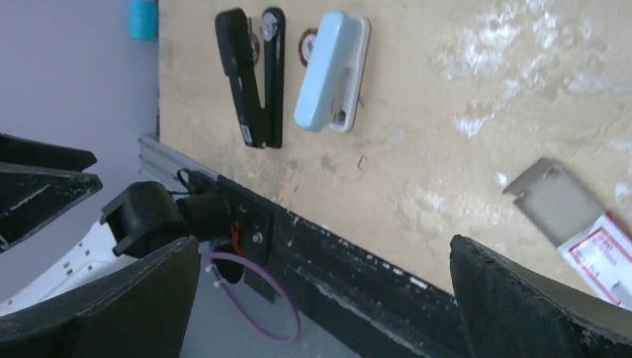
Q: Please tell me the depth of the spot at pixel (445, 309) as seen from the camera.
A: 36.8 centimeters from the camera.
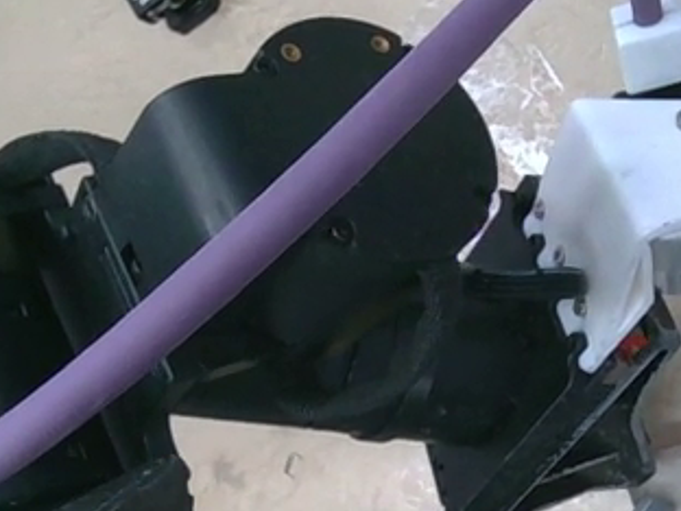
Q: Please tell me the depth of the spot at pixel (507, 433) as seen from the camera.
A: 27.6 centimeters from the camera.
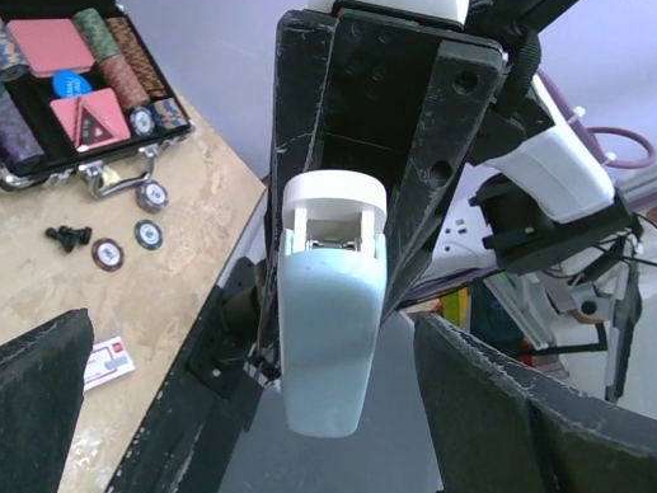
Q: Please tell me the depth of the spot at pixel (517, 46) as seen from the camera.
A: 28.2 centimeters from the camera.
